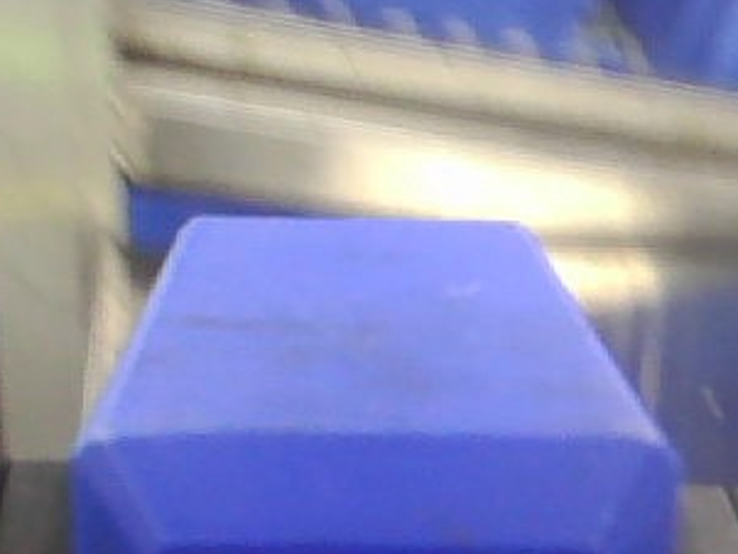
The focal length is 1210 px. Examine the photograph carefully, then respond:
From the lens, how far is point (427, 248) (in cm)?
12.8

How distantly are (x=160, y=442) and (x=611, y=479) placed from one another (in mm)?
31

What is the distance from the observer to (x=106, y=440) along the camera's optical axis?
82 millimetres

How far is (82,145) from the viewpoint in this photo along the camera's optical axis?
1.716 ft

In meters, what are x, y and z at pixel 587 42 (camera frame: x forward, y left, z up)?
(0.679, -0.121, 0.130)

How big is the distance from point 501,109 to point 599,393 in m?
0.528

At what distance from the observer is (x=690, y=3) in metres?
0.647

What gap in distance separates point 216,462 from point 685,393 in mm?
454

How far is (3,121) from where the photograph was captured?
0.510m

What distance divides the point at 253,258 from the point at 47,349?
480 millimetres

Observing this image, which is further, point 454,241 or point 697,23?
point 697,23

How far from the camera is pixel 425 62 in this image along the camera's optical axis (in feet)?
1.943

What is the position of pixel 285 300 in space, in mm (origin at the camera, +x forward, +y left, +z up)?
(110, 8, -2)

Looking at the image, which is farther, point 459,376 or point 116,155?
point 116,155

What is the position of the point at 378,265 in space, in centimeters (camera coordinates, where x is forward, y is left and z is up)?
(12.1, -0.1, 0.1)

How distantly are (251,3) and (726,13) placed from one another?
9.61 inches

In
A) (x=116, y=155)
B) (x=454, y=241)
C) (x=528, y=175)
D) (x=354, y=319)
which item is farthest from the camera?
(x=528, y=175)

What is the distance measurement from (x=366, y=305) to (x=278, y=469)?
2.9 cm

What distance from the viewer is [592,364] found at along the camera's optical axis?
9.6cm

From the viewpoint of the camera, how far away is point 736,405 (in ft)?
1.666

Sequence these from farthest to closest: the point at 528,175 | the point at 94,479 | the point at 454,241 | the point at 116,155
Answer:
the point at 528,175 > the point at 116,155 > the point at 454,241 > the point at 94,479

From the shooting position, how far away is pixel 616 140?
0.622 meters

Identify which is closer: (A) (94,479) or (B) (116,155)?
(A) (94,479)
